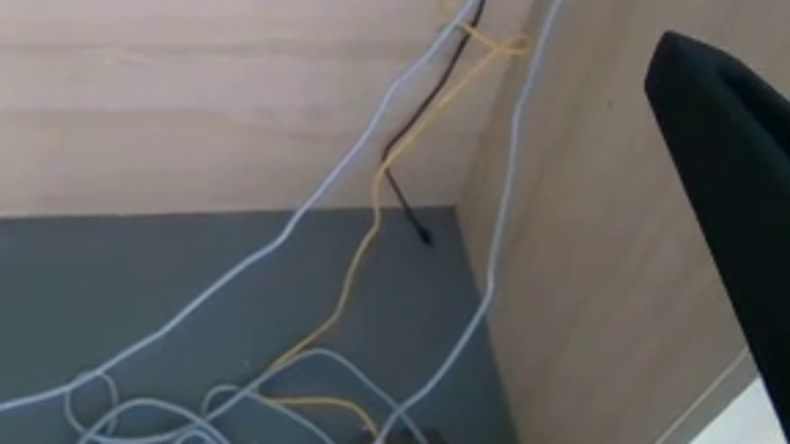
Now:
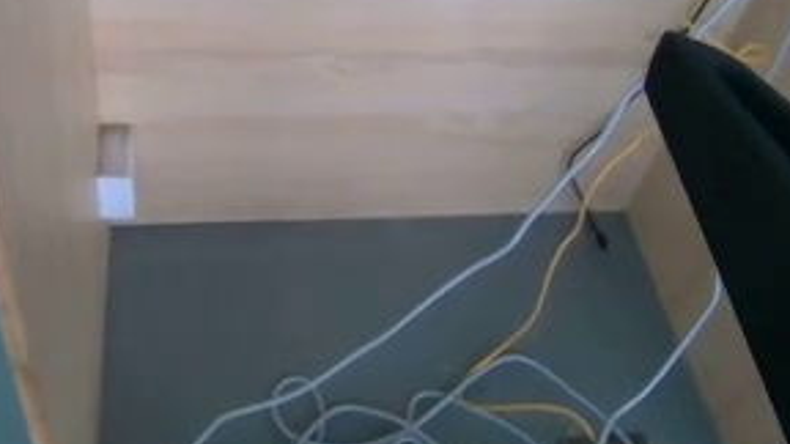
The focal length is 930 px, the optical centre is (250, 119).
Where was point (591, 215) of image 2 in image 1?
[410, 209]
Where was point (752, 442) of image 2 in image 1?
[537, 437]
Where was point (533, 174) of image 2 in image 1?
[353, 169]
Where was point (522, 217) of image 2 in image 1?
[337, 212]
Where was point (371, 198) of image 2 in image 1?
[191, 192]
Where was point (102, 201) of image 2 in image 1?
out of view
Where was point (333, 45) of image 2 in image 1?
[117, 36]
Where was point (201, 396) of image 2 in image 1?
out of view
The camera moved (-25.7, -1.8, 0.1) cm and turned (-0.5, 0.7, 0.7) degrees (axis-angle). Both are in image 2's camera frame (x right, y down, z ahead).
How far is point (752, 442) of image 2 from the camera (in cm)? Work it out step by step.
Match in image 1: (537, 437)
Lens distortion: small
With the camera's turn undone = (537, 437) rotated by (0.5, -0.7, -0.7) degrees = (528, 423)
Parallax in x = 528 - 752 = -224 px
Pixels from centre = 528 - 250 = 278 px
Depth = (focal length * move right - pixels from centre * move ahead) / parallax = (930 * (-25.7) - 278 * 0.1) / (-224) = (-23901 - 27.8) / (-224) = -23928.8 / (-224) = 106.8 cm
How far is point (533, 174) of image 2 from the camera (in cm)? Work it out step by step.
Match in image 1: (353, 169)
Lens distortion: small
With the camera's turn undone = (353, 169) rotated by (0.5, -0.7, -0.7) degrees = (342, 160)
Parallax in x = 342 - 533 = -191 px
Pixels from centre = 342 - 250 = 92 px
Depth = (focal length * move right - pixels from centre * move ahead) / parallax = (930 * (-25.7) - 92 * 0.1) / (-191) = (-23901 - 9.2) / (-191) = -23910.2 / (-191) = 125.2 cm
